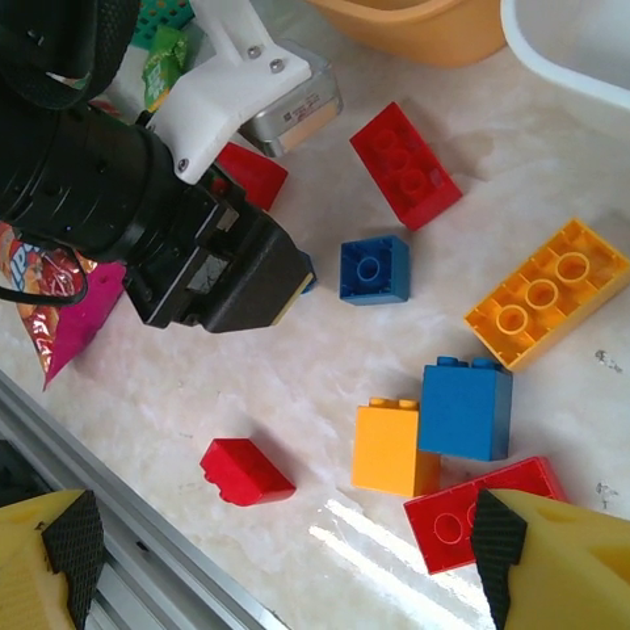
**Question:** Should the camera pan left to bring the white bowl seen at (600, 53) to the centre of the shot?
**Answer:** no

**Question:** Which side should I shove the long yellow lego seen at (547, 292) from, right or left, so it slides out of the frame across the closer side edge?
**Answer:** left

